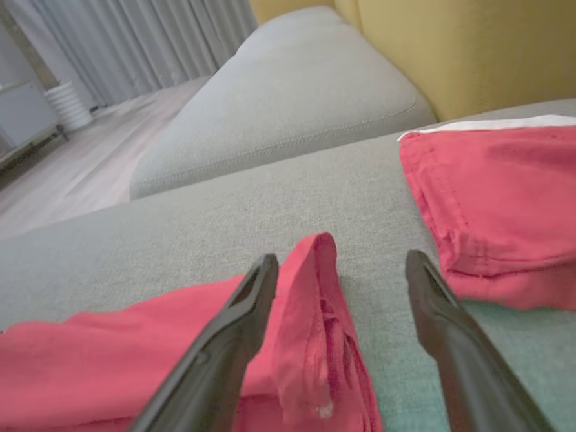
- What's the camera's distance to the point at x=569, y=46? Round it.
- About 35 cm from the camera.
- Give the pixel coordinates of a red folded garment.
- x=569, y=199
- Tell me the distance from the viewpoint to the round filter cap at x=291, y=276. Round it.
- I can't spot any round filter cap.
